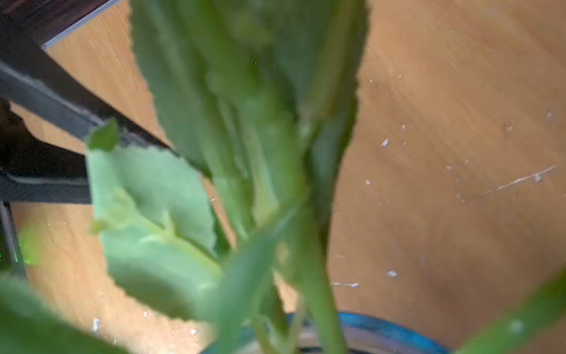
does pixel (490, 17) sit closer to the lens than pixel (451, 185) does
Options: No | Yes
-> No
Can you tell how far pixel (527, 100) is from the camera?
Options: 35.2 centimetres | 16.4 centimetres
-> 35.2 centimetres
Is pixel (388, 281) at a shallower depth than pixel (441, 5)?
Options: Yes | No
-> Yes
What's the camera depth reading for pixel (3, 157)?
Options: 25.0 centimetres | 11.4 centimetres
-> 11.4 centimetres
